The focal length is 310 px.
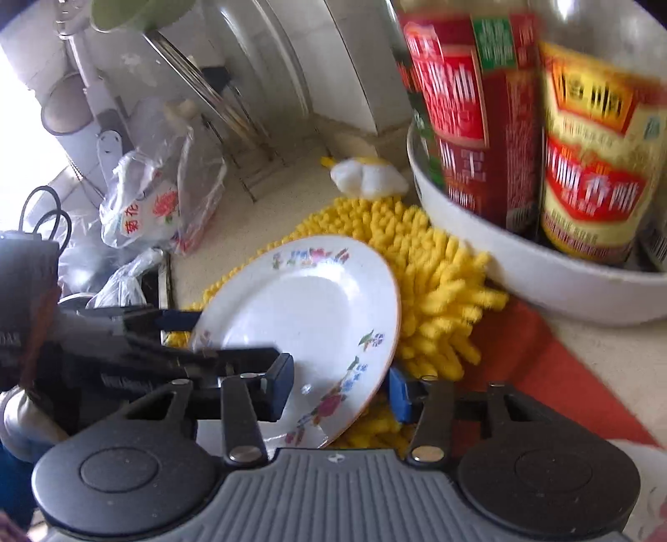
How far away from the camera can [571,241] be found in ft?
0.39

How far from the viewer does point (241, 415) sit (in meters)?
0.07

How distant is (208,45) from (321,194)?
0.26 metres

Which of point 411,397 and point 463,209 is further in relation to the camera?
point 463,209

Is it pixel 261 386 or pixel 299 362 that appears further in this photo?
pixel 299 362

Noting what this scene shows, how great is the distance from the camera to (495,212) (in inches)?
5.74

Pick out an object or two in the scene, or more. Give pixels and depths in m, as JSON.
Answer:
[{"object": "red cloth", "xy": [542, 355], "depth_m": 0.143}]

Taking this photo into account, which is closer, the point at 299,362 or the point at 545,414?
the point at 545,414

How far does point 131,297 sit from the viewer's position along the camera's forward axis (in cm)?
24.4

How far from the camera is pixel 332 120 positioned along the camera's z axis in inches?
12.97

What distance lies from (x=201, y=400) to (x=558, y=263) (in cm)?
15.5

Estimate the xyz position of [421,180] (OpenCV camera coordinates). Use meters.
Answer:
(0.054, -0.071, 0.186)

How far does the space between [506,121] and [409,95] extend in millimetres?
99

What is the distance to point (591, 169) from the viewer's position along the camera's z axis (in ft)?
0.28

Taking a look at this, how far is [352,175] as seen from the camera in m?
0.24

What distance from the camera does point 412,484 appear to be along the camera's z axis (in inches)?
1.91

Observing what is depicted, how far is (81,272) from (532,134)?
0.50m

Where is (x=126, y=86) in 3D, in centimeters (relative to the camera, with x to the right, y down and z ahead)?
(-29.0, -28.2, 28.3)
